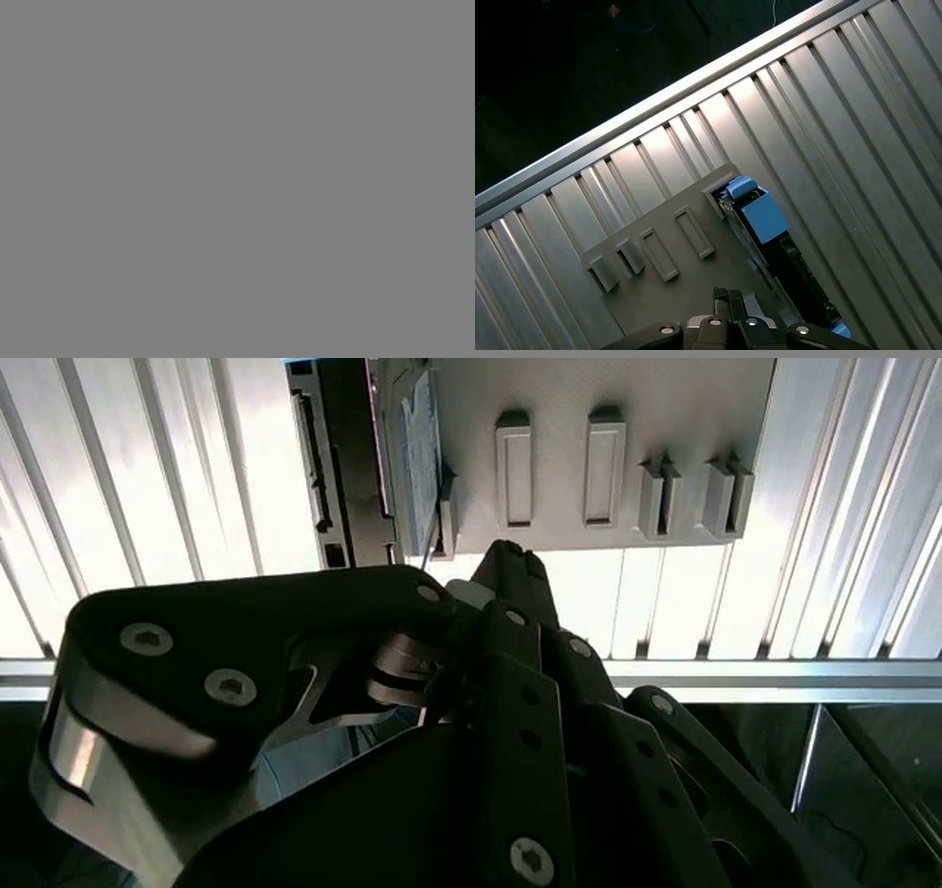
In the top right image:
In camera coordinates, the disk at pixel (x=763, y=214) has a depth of 18 cm.
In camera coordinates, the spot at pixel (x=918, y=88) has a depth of 34 cm.
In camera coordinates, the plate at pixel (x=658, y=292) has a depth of 32 cm.
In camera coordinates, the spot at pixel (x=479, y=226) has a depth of 33 cm.
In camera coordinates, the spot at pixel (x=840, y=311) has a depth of 33 cm.
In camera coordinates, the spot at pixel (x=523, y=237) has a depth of 33 cm.
